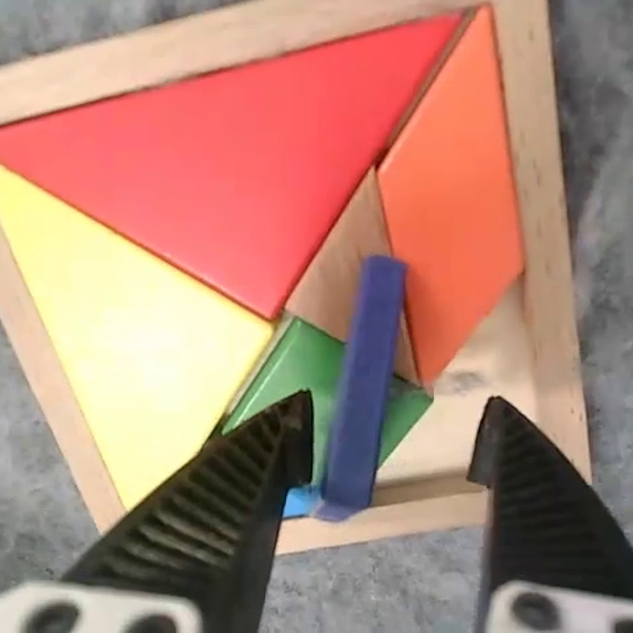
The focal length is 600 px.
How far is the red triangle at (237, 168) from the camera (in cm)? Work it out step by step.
Real span: about 4.8 cm
Endpoints: (214, 73), (275, 316)
Span in the image = sqrt((275 - 214)^2 + (316 - 73)^2) = 251 px
Distance from the camera = focal length * real span / span in the image = 600 * 4.8 / 251 = 11.5 cm
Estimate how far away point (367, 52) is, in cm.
10.7
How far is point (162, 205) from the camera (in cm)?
11.9
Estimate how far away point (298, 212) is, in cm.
11.7
